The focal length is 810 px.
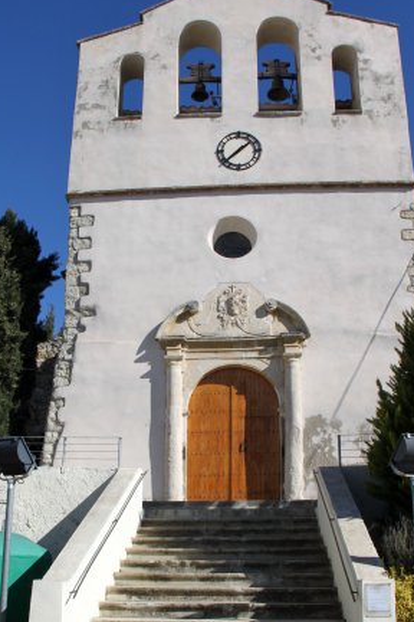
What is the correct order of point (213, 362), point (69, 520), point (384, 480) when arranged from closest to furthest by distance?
point (384, 480) → point (69, 520) → point (213, 362)

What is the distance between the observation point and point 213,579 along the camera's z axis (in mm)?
9063

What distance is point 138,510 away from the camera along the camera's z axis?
10757mm

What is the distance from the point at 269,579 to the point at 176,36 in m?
10.7

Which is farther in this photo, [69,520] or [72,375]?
[72,375]

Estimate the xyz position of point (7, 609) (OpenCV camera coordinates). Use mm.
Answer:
(-2011, 3012, 8145)

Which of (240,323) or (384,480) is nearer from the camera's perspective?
(384,480)

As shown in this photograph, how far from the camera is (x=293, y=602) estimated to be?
8559mm

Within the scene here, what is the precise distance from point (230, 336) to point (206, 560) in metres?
4.84

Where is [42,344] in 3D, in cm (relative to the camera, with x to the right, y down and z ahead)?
(-365, 75, 1794)

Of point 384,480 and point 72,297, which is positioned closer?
point 384,480

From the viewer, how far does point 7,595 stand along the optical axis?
8155 mm

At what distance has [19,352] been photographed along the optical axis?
15.8 metres

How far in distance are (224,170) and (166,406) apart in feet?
14.5

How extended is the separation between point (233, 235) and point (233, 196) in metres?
0.69

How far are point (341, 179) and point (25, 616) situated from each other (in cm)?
920

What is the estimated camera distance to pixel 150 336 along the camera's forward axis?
13702 mm

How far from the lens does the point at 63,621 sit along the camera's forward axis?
24.0 feet

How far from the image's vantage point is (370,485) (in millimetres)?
9910

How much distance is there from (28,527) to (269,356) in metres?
4.70

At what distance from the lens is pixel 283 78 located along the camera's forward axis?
1565 centimetres

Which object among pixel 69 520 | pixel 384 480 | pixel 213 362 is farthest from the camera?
pixel 213 362

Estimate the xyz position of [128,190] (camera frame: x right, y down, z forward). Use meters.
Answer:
(-1.41, -2.16, 14.59)
